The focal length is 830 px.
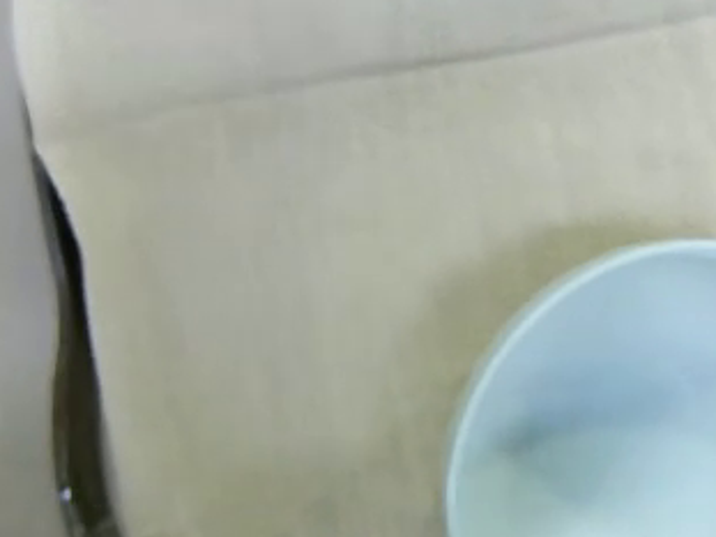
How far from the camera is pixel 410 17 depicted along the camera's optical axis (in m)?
0.210

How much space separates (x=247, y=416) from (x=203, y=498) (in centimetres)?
2.6

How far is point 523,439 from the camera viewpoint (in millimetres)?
206

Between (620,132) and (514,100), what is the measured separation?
0.031 metres

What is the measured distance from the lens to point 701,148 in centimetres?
21.7

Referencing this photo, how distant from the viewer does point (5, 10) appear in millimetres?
197

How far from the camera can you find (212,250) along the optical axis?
208mm

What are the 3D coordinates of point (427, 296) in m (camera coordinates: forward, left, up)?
(0.213, -0.018, -0.007)

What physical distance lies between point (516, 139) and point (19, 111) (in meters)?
0.130

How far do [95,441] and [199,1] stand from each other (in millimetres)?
117

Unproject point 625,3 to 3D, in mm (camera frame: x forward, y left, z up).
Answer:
(214, -72, 74)

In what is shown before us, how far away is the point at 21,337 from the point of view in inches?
8.18

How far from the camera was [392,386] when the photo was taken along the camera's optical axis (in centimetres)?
21.3

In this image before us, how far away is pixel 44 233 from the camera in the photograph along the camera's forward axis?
0.207m

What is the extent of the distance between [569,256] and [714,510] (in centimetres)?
8.1

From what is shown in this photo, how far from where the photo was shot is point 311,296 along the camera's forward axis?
21.1cm

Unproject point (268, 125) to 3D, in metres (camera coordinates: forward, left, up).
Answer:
(0.210, 0.023, 0.036)

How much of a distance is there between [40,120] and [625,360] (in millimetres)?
161
